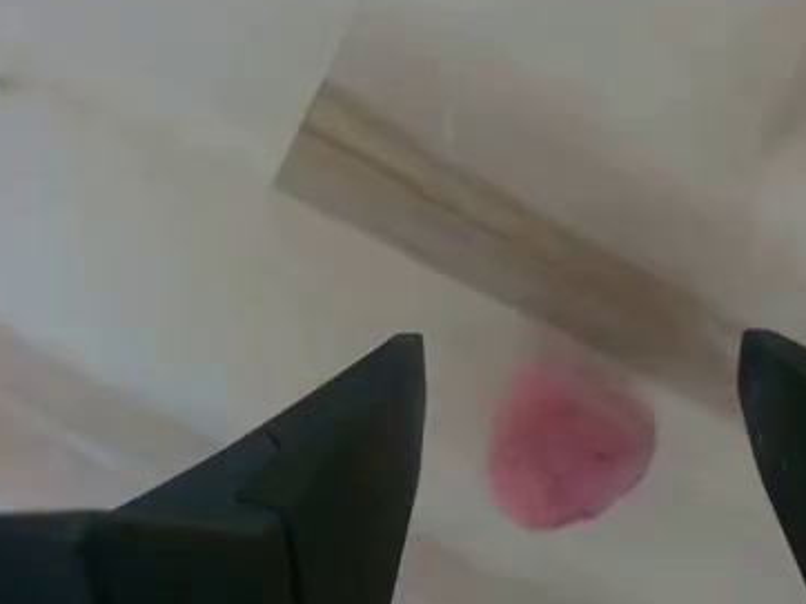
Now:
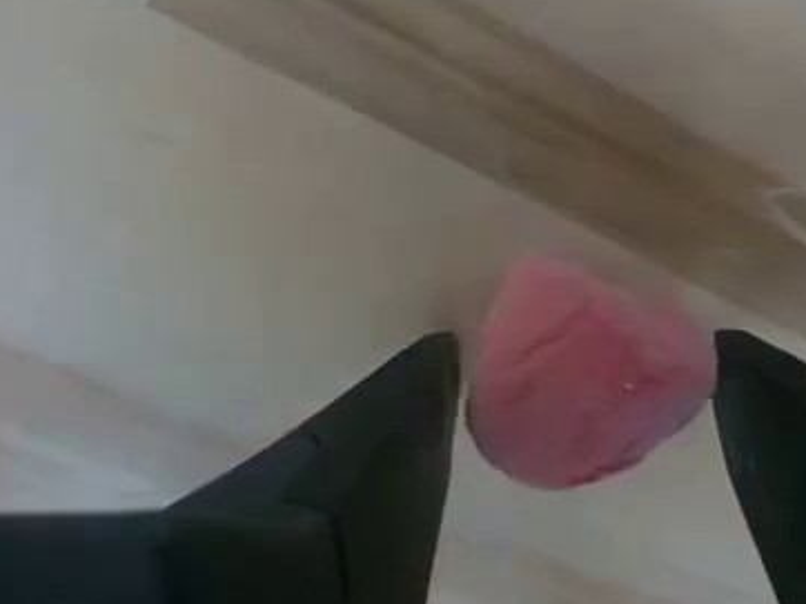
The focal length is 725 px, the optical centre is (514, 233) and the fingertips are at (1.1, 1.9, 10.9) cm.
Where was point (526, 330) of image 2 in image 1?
[522, 411]
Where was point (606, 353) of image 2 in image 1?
[581, 431]
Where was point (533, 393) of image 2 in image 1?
[525, 457]
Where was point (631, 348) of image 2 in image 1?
[600, 428]
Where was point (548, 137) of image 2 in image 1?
[547, 277]
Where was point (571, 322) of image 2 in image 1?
[556, 407]
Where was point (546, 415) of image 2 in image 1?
[532, 474]
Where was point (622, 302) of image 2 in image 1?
[596, 394]
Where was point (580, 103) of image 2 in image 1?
[571, 254]
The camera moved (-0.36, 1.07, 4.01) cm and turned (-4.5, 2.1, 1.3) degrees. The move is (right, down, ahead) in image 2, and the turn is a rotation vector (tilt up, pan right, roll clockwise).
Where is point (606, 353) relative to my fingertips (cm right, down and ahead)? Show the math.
Same point in image 1: (581, 431)
Lens distortion: small
With the camera's turn undone = (581, 431) rotated by (4.5, -2.1, -1.3) degrees = (557, 369)
Parallax in x = 557 - 606 = -49 px
Pixels from centre = 557 - 514 = 43 px
Depth = (focal length × move right - pixels from centre × move ahead) / parallax = (725 × (-0.36) - 43 × 4.01) / (-49) = (-261 - 172.43) / (-49) = -433.43 / (-49) = 8.8 cm
Right of the camera = (x - centre x) × depth / focal length = (606 - 514) × 8.8 / 725 = 1.1 cm
Down from the camera = (y - centre y) × depth / focal length = (353 - 233) × 8.8 / 725 = 1.5 cm
Offset = (right, down, depth) - fingertips = (1.1, 1.5, 8.8) - (1.1, 1.9, 10.9) = (0.0, -0.4, -2.1) cm
Between the fingers? maybe
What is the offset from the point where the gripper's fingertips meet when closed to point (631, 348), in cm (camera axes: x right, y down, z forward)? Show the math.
Same point in image 1: (600, 428)
Lens distortion: small
With the camera's turn undone = (600, 428) rotated by (4.5, -2.1, -1.3) degrees = (576, 366)
Parallax in x = 576 - 631 = -55 px
Pixels from centre = 576 - 514 = 62 px
Depth = (focal length × move right - pixels from centre × move ahead) / parallax = (725 × (-0.36) - 62 × 4.01) / (-55) = (-261 - 248.62) / (-55) = -509.62 / (-55) = 9.3 cm
Right of the camera = (x - centre x) × depth / focal length = (631 - 514) × 9.3 / 725 = 1.5 cm
Down from the camera = (y - centre y) × depth / focal length = (348 - 233) × 9.3 / 725 = 1.5 cm
Offset = (right, down, depth) - fingertips = (1.5, 1.5, 9.3) - (1.1, 1.9, 10.9) = (0.4, -0.4, -1.6) cm
Between the fingers? yes
